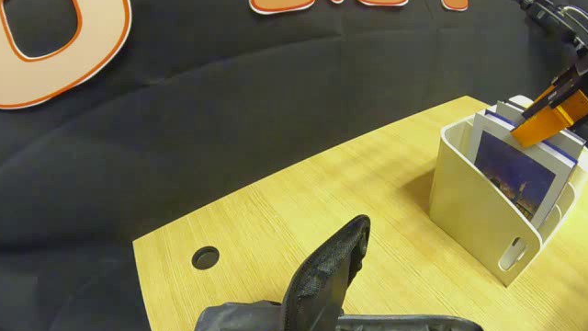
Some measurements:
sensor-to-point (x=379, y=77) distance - 686 mm
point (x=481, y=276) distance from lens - 410 mm
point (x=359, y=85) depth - 670 mm
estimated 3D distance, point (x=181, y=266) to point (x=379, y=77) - 661 mm
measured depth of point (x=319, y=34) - 523 mm
